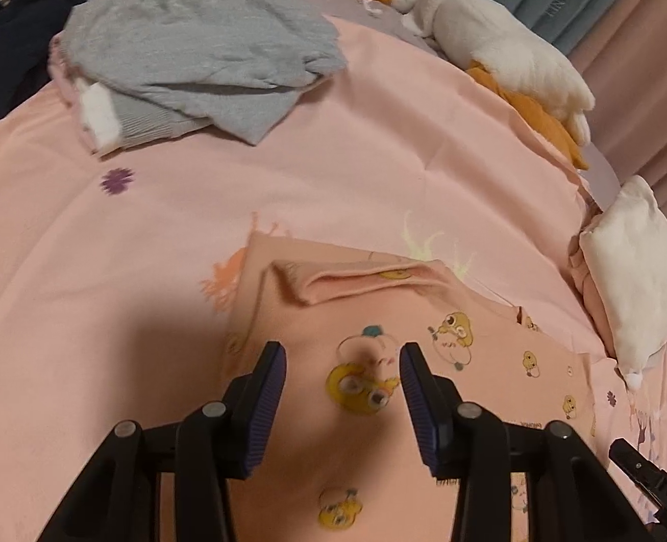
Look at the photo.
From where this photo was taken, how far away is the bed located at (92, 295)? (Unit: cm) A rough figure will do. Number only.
14
